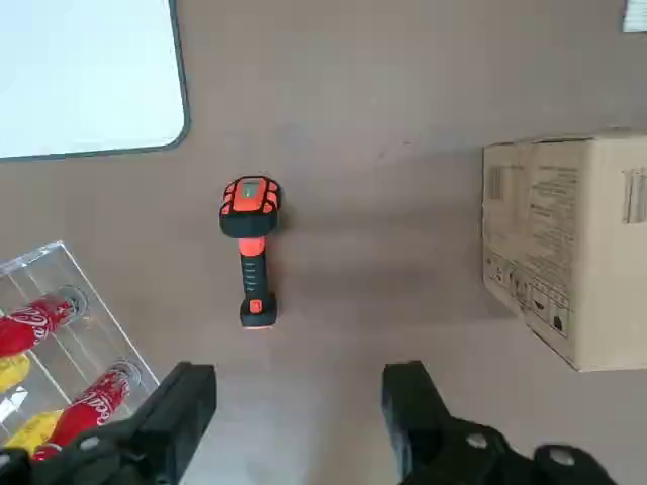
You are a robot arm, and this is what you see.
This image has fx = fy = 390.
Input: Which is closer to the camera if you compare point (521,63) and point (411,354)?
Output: The closer one is point (521,63).
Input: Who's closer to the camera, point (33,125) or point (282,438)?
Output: I'd say point (33,125).
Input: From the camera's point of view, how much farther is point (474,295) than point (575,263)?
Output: 242 mm more distance.
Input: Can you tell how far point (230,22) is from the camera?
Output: 494 mm, roughly.
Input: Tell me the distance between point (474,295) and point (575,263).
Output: Close to 249 mm.
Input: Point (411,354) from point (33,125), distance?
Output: About 627 mm.
